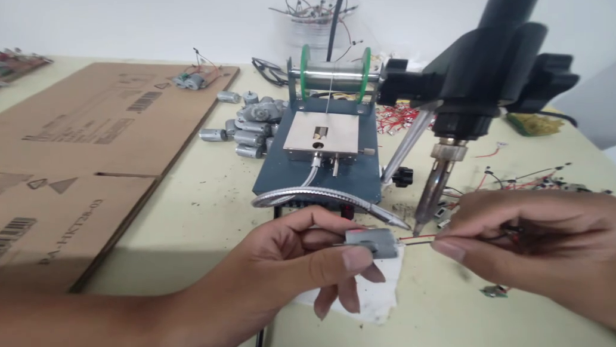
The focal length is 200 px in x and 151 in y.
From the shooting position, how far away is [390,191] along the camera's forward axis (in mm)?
239

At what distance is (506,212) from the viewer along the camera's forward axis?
0.097m

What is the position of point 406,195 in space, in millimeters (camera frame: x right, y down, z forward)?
(122, 36, 234)

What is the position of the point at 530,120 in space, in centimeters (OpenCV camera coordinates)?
(34.2, -10.8, 27.1)

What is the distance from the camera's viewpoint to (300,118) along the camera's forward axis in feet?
0.621

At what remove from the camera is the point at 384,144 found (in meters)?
0.288

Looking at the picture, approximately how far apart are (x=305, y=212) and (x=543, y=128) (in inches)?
15.76

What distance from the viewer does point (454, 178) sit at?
0.246 meters

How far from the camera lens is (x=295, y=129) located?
0.592ft

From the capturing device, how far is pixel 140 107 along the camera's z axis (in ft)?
1.140

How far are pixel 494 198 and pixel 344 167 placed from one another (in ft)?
0.358

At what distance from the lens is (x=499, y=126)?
0.296m

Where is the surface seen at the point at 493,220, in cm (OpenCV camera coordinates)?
(10.1, 3.4, 10.0)

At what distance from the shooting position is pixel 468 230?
0.346ft
